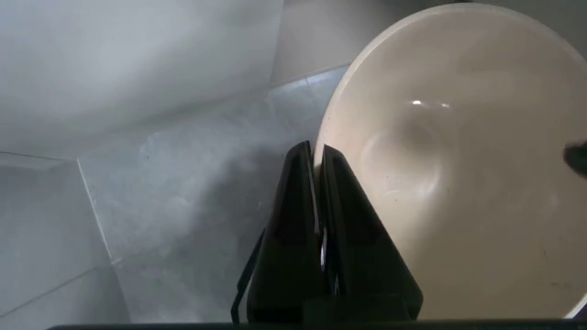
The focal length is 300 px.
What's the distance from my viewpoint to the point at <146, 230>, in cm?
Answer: About 66.3 centimetres from the camera.
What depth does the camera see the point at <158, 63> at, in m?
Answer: Depth: 0.318 metres.
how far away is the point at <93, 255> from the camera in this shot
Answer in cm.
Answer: It's 59.5 centimetres away.
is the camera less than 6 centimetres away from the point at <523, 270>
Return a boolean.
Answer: false
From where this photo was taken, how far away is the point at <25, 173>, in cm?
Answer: About 48.7 centimetres from the camera.
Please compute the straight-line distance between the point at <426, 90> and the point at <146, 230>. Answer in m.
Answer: 0.667 metres
